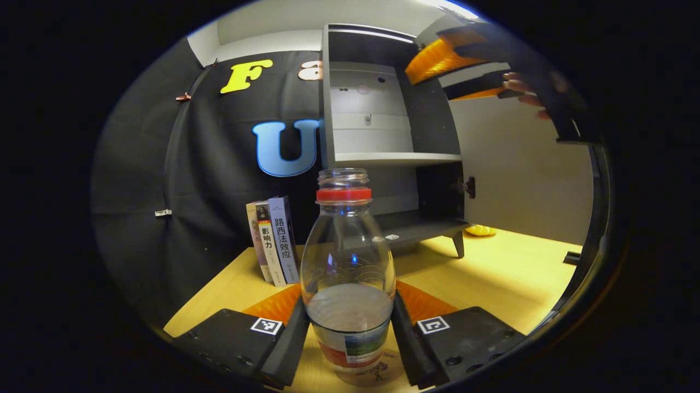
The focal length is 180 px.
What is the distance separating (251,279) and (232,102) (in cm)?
94.7

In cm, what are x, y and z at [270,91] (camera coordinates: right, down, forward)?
(-41.8, -64.6, 69.4)

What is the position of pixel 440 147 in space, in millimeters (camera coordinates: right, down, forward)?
(298, -188, 494)

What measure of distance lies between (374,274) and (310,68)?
1196mm

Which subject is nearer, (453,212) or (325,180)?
(325,180)

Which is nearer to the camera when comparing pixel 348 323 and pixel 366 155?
pixel 348 323

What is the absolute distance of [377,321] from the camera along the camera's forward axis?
3.14 inches

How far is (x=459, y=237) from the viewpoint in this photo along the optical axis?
43.1 cm

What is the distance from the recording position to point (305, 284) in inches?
3.60

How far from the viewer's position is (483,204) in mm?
339

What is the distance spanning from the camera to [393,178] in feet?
2.102

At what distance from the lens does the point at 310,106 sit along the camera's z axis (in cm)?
75.2

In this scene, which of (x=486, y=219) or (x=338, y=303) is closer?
(x=338, y=303)

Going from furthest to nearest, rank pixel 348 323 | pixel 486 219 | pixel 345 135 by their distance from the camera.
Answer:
pixel 345 135 > pixel 486 219 > pixel 348 323

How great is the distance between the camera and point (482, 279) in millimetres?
306

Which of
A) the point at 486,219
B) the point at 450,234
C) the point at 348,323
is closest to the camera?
the point at 348,323

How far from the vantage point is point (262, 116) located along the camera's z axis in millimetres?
690

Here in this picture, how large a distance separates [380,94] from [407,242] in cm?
68.4

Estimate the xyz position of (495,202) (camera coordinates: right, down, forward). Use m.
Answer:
(0.339, 0.010, 0.301)

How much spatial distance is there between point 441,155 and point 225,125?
0.935 metres

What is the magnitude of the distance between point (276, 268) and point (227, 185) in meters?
0.544

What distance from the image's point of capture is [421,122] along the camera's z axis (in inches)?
22.49

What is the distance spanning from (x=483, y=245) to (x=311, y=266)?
0.666 metres
